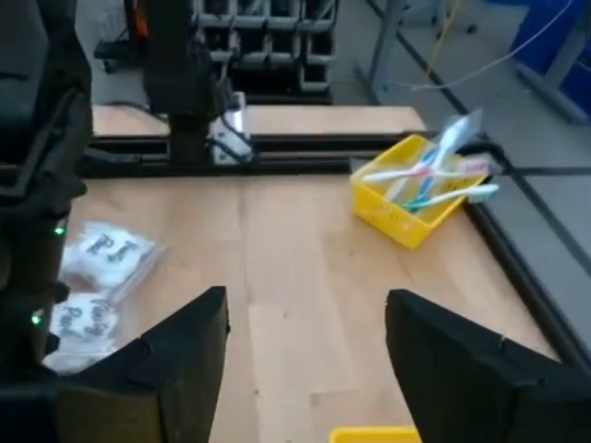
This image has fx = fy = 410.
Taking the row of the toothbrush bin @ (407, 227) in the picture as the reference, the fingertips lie below it.
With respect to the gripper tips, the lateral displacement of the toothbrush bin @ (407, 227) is 15.3 cm to the right.
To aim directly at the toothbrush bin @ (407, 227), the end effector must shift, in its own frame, down.
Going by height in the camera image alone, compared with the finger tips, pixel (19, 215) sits higher.
